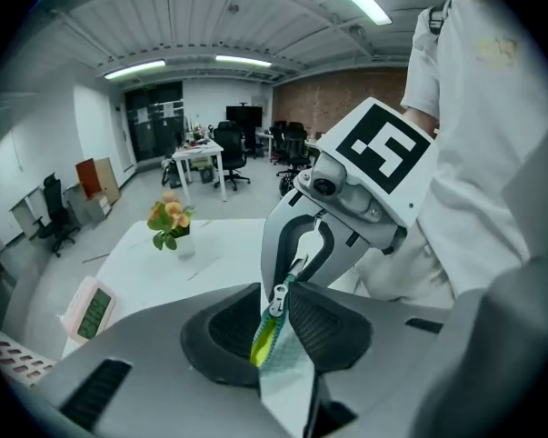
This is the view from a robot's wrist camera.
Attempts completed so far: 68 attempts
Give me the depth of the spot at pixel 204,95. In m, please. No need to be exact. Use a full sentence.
Seen from the camera, the spot at pixel 204,95 lies at a depth of 2.8 metres.
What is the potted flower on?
The potted flower is on the white table.
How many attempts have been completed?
68 attempts have been completed so far.
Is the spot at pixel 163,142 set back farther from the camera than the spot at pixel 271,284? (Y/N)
Y.
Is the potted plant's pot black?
No, the plant's pot is white.
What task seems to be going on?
Zipping or unzipping a pouch
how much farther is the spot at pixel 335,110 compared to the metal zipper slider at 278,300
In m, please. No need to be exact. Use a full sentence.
The depth of the spot at pixel 335,110 exceeds that of the metal zipper slider at 278,300 by 2.3 metres.
